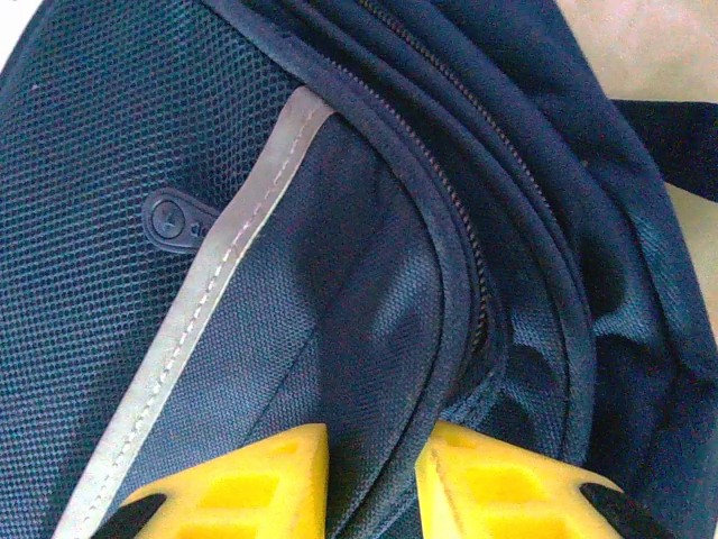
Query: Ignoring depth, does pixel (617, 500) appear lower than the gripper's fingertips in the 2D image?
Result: yes
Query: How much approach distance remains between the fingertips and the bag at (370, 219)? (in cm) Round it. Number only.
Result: 3
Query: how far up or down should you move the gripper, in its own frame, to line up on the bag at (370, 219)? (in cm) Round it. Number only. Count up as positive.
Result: 4
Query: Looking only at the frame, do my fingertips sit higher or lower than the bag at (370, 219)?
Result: lower
